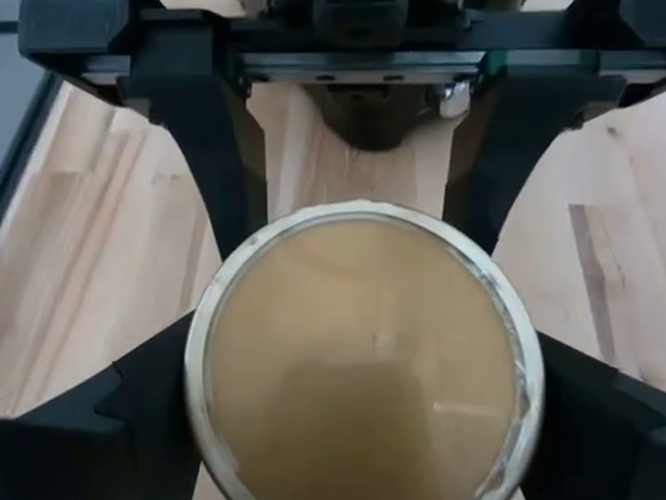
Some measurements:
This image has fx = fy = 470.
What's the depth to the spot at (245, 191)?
0.130 m

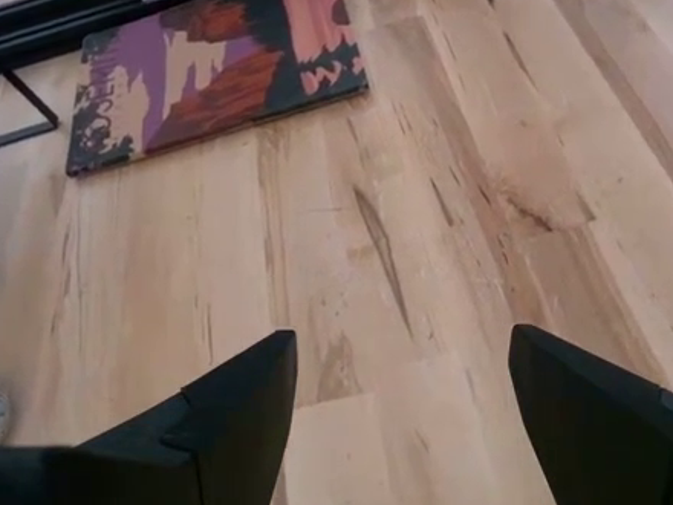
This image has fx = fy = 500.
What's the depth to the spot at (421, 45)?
0.345 m

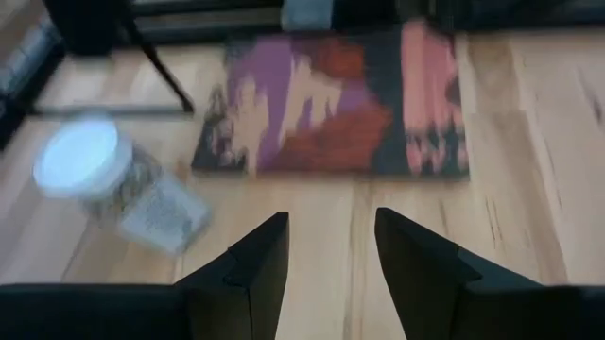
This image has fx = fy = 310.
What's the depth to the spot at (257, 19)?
0.322 m

